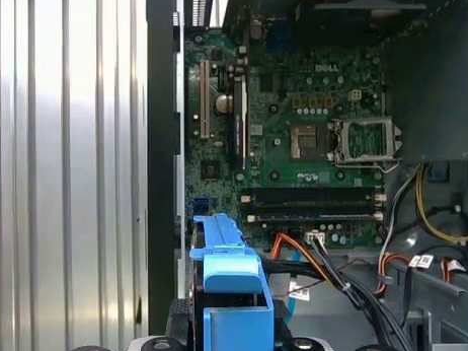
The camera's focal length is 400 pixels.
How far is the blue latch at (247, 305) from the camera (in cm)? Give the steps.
Actual size ~ 2.1 cm
Endpoints: (203, 310), (273, 303)
Apparent size = sqrt((273 - 203)**2 + (310 - 303)**2) = 70 px
Depth = focal length * actual size / apparent size = 400 * 2.1 / 70 = 12.0 cm
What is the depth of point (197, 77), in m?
0.447
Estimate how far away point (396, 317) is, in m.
0.394
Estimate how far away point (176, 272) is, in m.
0.296
